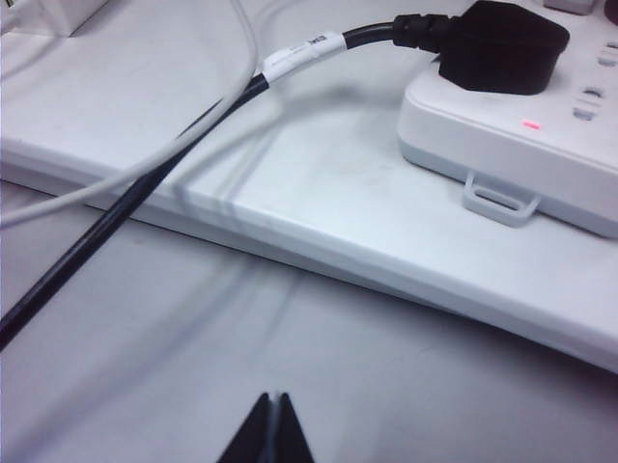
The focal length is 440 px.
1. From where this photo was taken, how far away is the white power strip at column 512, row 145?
around 0.139 m
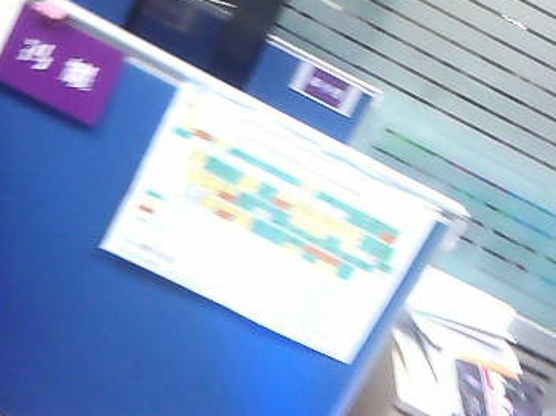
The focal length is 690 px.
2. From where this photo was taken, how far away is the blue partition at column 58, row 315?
around 0.792 m
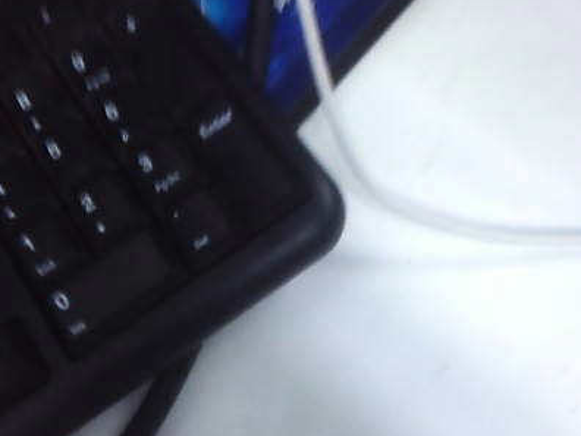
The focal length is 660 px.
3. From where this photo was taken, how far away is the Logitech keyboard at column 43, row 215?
around 0.183 m
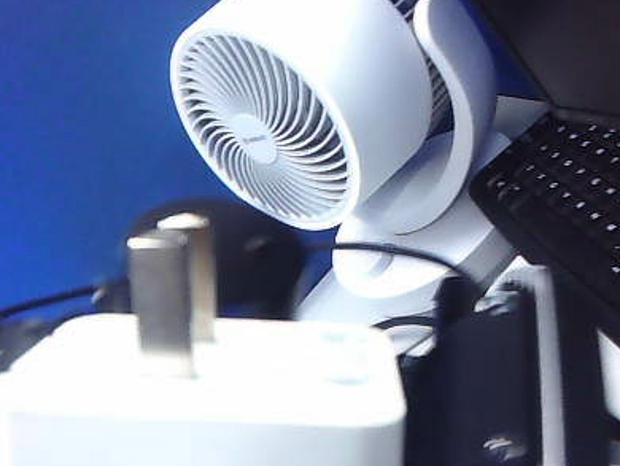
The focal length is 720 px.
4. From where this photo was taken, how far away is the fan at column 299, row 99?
around 0.506 m
